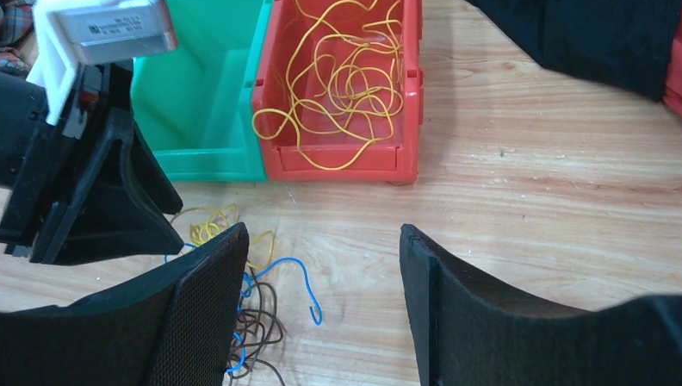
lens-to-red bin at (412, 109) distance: 9.9 inches
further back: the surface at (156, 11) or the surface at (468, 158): The surface at (468, 158)
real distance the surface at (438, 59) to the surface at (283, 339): 11.0 inches
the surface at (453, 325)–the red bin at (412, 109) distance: 7.5 inches
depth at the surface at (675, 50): 9.4 inches
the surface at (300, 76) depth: 12.4 inches
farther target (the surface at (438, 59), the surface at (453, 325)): The surface at (438, 59)
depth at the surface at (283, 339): 11.1 inches
